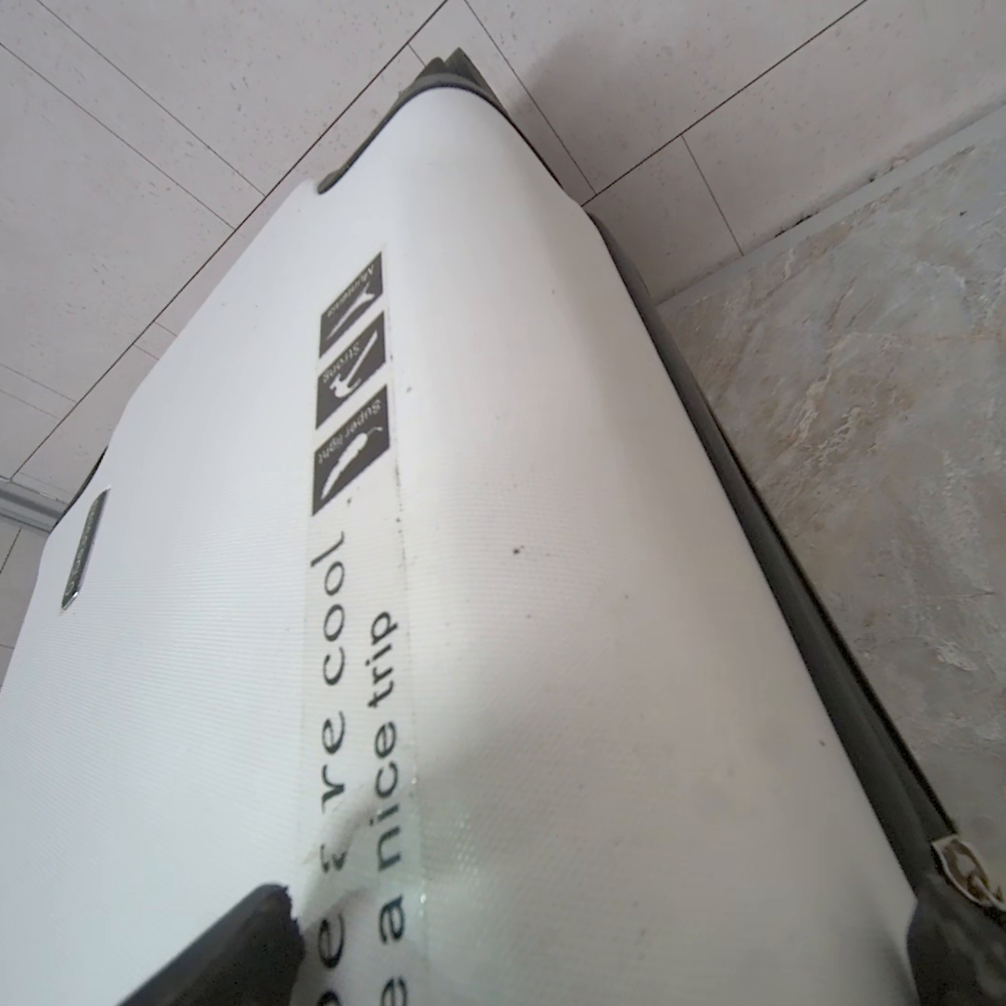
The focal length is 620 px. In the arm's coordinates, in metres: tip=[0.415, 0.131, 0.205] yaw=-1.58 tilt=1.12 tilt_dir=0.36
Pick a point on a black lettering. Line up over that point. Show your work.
Black lettering: at (398, 984)
Where the gripper would land: (577, 924)
Gap right in the image ≈ -0.013 m
Gap up in the image ≈ -0.006 m
Image right, in the arm's axes = (cos(yaw), sin(yaw)) = (cos(-1.58), sin(-1.58)) = (-0.009, -1.000)
Image up, in the arm's axes = (-sin(yaw), cos(yaw)) = (1.000, -0.009)
Move = gap right × image right + gap up × image up = -0.013 × (-0.009, -1.000) + (-0.006) × (1.000, -0.009) = (-0.006, 0.013) m
New position = tip + move = (0.415, 0.131) + (-0.006, 0.013) = (0.409, 0.144) m
Length of the move = √((-0.006)² + 0.013²) = 0.014 m
Lined up already (within 0.02 m)? 0.014 < 0.02, so yes
